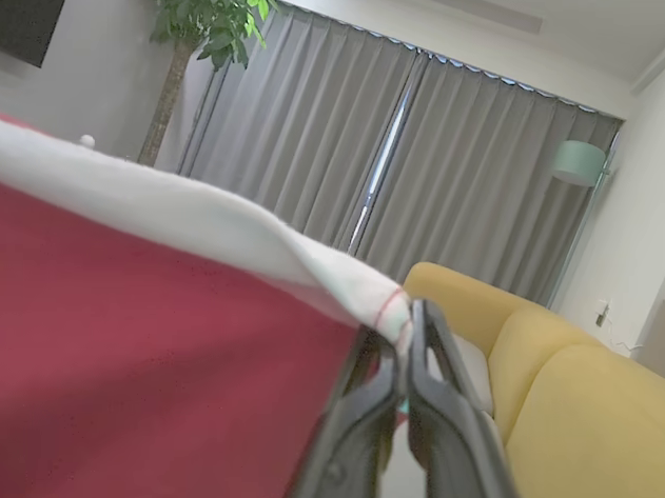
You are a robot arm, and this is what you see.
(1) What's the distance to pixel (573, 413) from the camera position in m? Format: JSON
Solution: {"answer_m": 1.0}
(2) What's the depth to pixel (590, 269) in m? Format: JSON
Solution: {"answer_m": 2.7}
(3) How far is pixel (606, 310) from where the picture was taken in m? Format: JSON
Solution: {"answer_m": 2.1}
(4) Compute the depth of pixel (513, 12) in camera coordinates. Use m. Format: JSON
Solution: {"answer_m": 3.2}
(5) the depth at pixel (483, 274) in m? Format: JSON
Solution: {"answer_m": 3.6}
